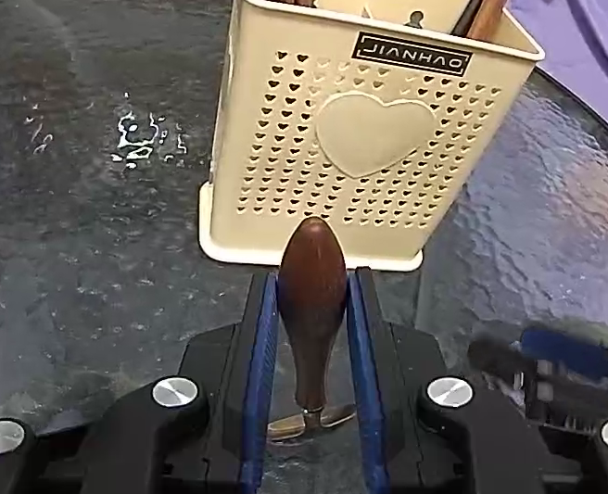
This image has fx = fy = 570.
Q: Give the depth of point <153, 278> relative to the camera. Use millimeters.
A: around 297mm
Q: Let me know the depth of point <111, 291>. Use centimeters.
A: around 28.5cm
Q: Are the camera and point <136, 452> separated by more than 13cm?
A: no
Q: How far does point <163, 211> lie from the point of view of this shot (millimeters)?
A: around 331mm
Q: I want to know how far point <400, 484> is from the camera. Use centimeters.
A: around 6.9cm
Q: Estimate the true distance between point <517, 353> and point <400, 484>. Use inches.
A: around 7.8in
